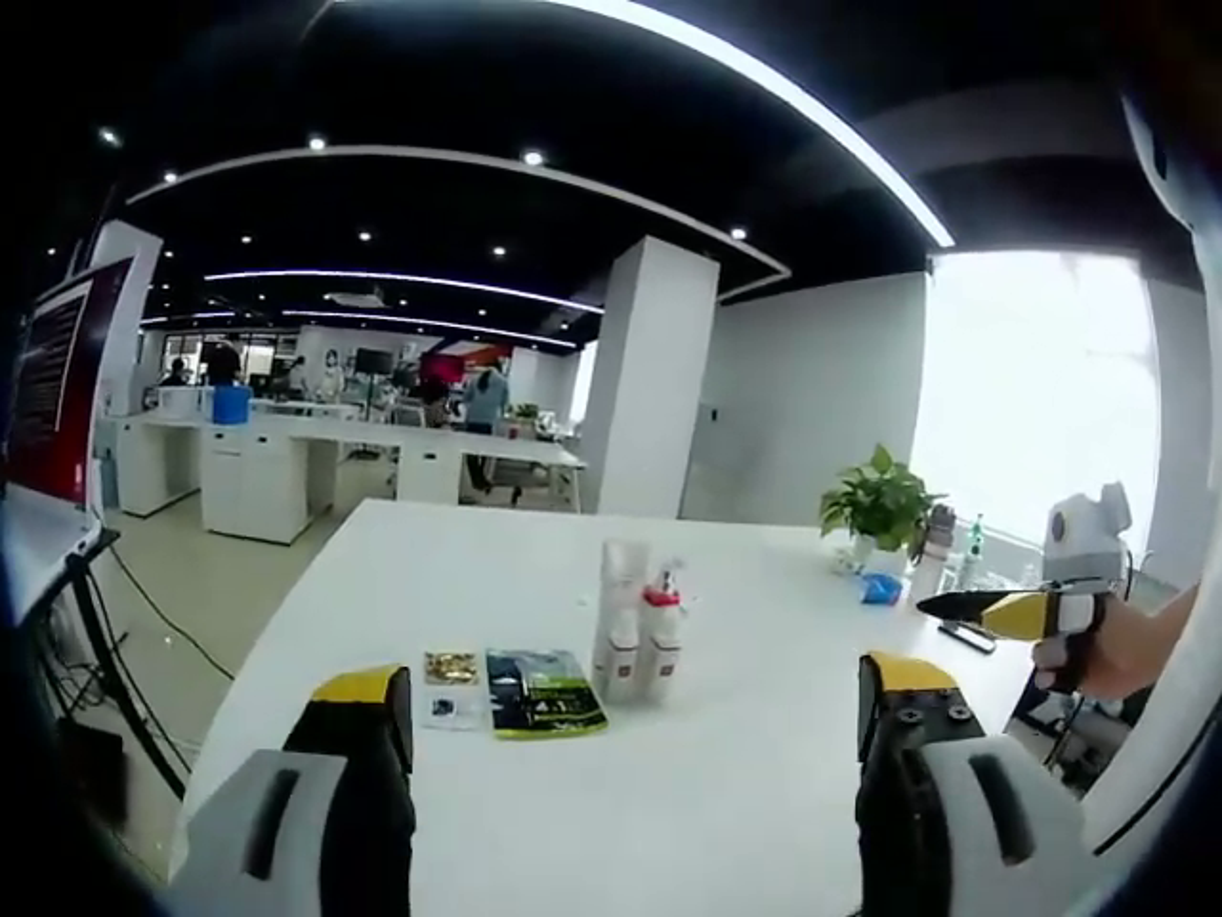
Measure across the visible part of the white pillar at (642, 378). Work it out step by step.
Real span ≈ 82.7 cm
Edge pixels: (595, 370), (700, 388)
Apparent span = √((700 − 595)² + (388 − 370)²) = 107 px
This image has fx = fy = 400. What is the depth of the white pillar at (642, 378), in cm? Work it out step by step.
Distance = focal length × real span ÷ apparent span = 400 × 82.7 ÷ 107 = 309.2 cm
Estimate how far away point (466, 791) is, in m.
0.242
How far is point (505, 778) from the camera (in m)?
0.268
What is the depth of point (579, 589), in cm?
70.0
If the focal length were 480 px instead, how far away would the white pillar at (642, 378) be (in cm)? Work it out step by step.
Distance = focal length × real span ÷ apparent span = 480 × 82.7 ÷ 107 = 371.0 cm
